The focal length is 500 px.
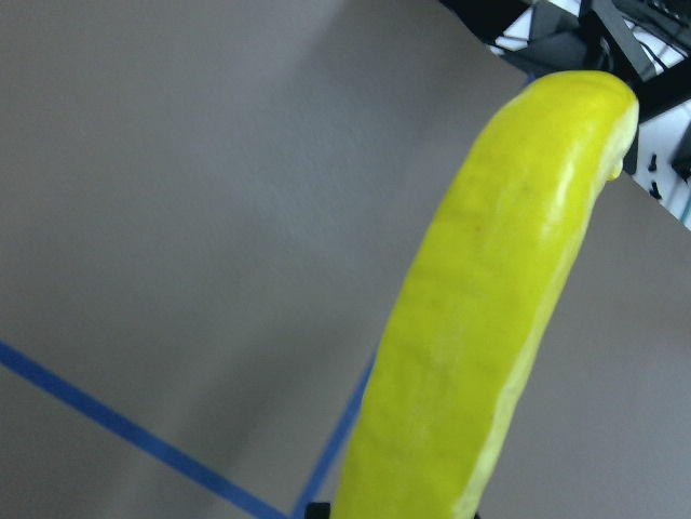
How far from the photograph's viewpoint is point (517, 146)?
0.419 ft

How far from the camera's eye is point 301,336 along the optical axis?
34.6 cm

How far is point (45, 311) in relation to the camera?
29.9 centimetres

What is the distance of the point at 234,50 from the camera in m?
0.37

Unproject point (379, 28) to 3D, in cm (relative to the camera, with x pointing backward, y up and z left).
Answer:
(-41.1, 18.9, -2.8)

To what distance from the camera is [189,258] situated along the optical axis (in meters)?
0.33

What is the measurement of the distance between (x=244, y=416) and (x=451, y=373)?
0.782 ft

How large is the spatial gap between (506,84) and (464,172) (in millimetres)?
355

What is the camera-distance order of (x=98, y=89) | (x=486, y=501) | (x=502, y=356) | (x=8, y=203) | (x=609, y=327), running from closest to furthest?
(x=502, y=356), (x=8, y=203), (x=98, y=89), (x=486, y=501), (x=609, y=327)

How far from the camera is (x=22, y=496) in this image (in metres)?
0.28

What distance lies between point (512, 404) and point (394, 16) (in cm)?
37.7

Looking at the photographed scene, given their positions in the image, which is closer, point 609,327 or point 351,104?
point 351,104

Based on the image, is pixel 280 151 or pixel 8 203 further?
pixel 280 151

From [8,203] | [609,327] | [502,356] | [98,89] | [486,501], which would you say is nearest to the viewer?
[502,356]

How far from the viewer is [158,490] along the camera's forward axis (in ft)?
0.99

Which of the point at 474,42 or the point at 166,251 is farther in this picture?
the point at 474,42

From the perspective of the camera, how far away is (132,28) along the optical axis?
345mm

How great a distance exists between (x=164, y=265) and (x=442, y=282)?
0.25 metres

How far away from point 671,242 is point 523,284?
1.478 feet

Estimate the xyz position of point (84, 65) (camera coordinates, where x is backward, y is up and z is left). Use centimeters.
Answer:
(-33.0, 12.8, 17.4)

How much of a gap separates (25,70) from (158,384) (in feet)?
0.71

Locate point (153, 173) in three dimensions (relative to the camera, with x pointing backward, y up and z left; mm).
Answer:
(-333, 56, 128)

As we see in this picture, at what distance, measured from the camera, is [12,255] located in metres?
0.30
